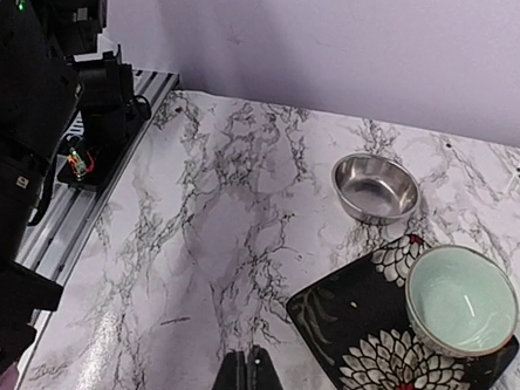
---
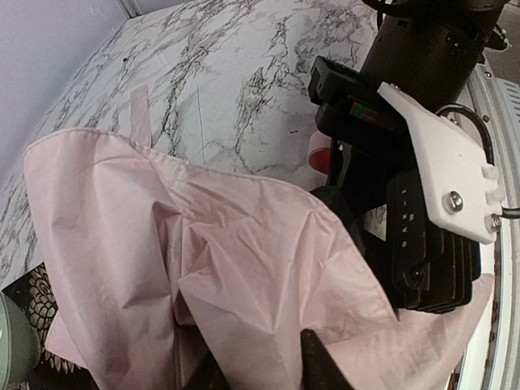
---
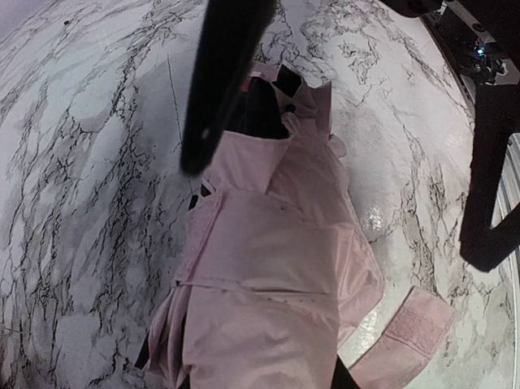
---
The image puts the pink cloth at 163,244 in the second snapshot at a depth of 0.09 metres.
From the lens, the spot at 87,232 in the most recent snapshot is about 0.14 metres away.
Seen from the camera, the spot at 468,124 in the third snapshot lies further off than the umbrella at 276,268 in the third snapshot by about 0.14 metres.
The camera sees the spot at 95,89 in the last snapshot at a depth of 0.19 metres.
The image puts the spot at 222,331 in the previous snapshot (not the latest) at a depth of 0.07 metres.
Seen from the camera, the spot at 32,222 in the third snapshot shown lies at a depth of 0.14 metres.
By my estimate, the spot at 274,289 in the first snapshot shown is 0.41 metres from the camera.
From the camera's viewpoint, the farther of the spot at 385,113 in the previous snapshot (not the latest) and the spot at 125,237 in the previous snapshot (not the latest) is the spot at 385,113 in the previous snapshot (not the latest).
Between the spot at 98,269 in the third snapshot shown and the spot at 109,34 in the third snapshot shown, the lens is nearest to the spot at 98,269 in the third snapshot shown.
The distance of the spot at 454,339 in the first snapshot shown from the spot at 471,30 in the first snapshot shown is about 0.52 metres.
